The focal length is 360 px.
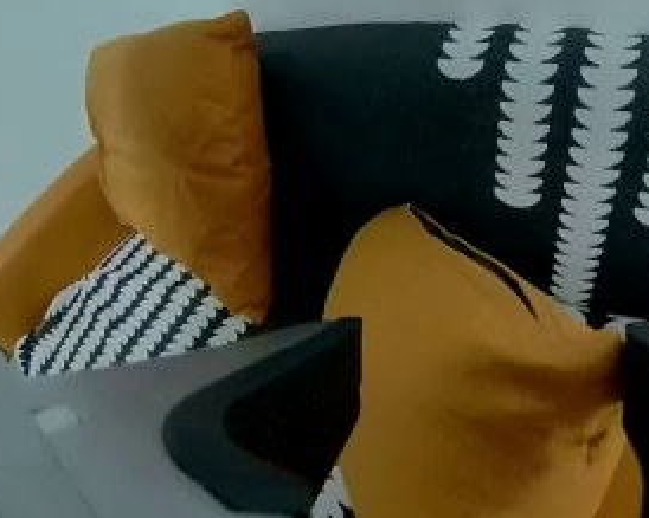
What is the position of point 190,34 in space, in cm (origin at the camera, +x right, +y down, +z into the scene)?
(-16.4, -22.5, 36.3)

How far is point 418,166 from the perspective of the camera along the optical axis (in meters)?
0.348

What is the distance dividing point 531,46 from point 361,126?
200 millimetres

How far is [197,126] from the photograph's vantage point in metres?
0.406

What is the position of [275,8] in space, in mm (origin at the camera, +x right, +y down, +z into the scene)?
(-89, -314, 421)

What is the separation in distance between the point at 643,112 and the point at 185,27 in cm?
46.7

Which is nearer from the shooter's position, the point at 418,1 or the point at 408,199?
the point at 418,1

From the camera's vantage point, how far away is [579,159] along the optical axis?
22.5cm

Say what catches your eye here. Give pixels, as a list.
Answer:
- orange cushion (472, 372)

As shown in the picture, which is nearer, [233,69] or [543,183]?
[543,183]

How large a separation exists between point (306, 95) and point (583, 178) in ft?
1.041

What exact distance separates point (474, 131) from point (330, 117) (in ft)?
0.581

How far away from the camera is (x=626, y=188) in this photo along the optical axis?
0.683 ft

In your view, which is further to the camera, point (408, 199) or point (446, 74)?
point (408, 199)

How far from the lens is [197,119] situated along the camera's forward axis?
40.2cm

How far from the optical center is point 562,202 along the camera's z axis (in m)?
0.257

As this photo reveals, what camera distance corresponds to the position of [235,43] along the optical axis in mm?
358

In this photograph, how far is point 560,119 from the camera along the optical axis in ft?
0.716
